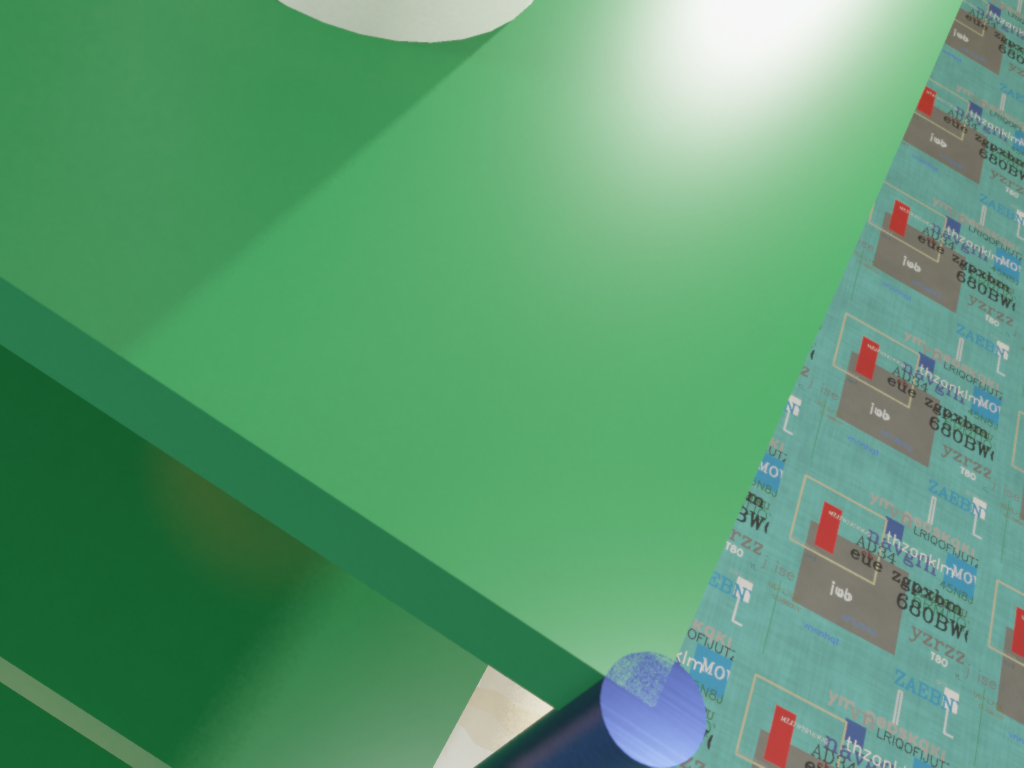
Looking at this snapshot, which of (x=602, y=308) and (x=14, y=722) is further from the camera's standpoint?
(x=14, y=722)

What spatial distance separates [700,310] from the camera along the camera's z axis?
20.6cm

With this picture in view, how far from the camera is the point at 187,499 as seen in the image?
30.7 centimetres

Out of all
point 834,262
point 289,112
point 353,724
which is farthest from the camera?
point 353,724

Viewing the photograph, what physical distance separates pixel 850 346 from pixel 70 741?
1.612m

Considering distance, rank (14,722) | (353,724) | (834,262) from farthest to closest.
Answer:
(14,722), (353,724), (834,262)

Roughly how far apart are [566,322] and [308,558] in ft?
0.454

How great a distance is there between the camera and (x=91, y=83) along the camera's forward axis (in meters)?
0.184

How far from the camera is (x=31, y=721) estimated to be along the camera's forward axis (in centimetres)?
40.1

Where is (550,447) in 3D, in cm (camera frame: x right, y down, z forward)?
(0.5, 0.9, 18.2)

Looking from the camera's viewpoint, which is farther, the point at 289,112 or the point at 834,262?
the point at 834,262

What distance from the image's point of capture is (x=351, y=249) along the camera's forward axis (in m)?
0.187

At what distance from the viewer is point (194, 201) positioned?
7.12 inches

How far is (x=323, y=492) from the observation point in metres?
0.167

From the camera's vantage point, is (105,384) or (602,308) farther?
(602,308)

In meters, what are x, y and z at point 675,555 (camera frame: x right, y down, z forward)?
(0.023, 0.024, 0.181)

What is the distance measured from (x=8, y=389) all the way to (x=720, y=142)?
0.176m

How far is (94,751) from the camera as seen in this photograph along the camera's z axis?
40.3cm

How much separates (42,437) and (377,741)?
10.3 centimetres

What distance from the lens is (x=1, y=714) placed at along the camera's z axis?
398mm

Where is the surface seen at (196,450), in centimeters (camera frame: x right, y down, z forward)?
(-4.2, 0.9, 17.4)

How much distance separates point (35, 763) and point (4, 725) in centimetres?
1.5

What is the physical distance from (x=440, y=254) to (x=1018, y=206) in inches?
86.18
